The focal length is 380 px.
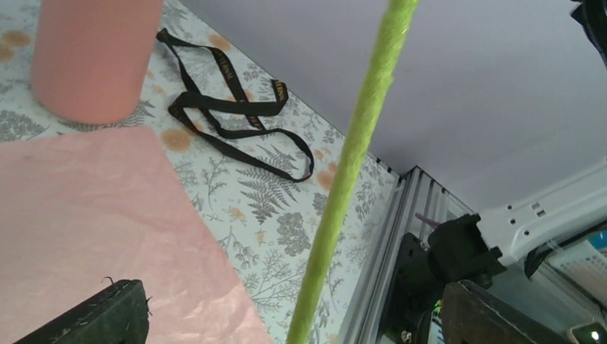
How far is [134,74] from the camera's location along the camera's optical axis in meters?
0.423

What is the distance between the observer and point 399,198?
2.372 feet

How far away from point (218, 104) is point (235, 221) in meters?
0.208

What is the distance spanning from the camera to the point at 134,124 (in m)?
0.485

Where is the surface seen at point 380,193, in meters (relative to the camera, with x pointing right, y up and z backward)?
(0.137, -0.039, -0.688)

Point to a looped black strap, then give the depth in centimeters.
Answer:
(236, 117), 60.5 centimeters

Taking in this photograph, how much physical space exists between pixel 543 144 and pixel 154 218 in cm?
67.5

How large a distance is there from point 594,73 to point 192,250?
2.199 ft

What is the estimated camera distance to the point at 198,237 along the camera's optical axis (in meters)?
0.433

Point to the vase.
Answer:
[96,35]

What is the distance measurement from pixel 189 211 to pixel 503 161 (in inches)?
23.80

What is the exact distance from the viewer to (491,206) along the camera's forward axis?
799 millimetres

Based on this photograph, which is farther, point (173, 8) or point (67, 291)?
point (173, 8)

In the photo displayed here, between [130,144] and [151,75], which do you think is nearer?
[130,144]

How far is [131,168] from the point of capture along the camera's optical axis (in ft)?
1.450

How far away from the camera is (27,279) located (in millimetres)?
318

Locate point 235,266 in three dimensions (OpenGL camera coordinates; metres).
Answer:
(-0.080, -0.111, -0.439)

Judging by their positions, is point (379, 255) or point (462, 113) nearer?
point (379, 255)

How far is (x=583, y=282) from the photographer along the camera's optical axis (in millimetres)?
817
